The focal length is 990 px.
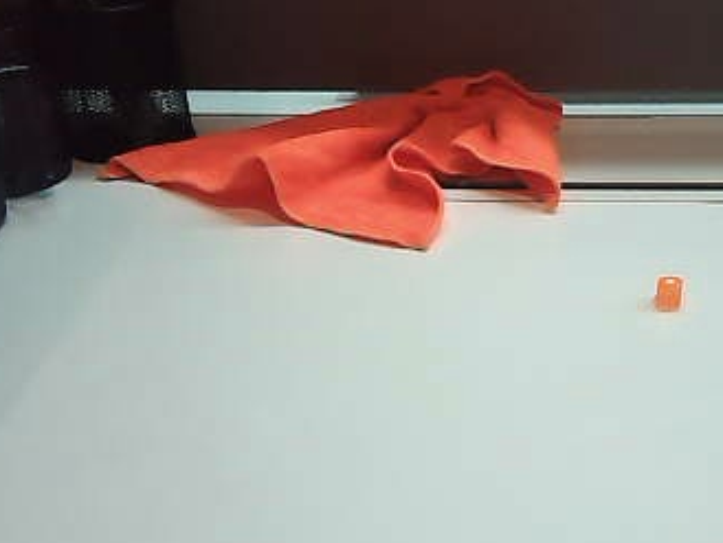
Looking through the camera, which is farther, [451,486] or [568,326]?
[568,326]

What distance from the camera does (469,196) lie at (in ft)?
1.933

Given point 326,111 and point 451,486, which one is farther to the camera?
point 326,111

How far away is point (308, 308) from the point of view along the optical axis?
19.08 inches

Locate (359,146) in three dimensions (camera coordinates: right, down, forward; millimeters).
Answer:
(-1, -76, 615)

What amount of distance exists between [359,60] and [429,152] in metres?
0.132

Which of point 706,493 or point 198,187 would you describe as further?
point 198,187

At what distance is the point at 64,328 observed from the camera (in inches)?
19.18

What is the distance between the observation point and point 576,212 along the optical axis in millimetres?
558

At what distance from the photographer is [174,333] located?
0.476 m

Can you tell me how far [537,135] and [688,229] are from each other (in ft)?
0.396

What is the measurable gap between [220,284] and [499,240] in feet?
0.481

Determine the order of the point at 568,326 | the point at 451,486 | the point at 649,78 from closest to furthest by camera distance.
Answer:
the point at 451,486, the point at 568,326, the point at 649,78

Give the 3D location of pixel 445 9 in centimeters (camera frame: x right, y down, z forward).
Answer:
(5.6, -17.7, 67.5)

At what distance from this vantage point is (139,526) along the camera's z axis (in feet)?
1.178

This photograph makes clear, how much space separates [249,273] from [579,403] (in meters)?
0.200

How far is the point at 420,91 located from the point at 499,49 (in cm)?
6.3

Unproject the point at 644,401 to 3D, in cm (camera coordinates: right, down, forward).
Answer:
(11.4, 5.3, 39.2)

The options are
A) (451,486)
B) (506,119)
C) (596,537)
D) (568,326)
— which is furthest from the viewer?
(506,119)

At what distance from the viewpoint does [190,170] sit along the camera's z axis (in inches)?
25.00

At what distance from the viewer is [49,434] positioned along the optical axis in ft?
1.359

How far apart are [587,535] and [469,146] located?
0.316 m

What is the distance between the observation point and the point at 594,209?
560 mm
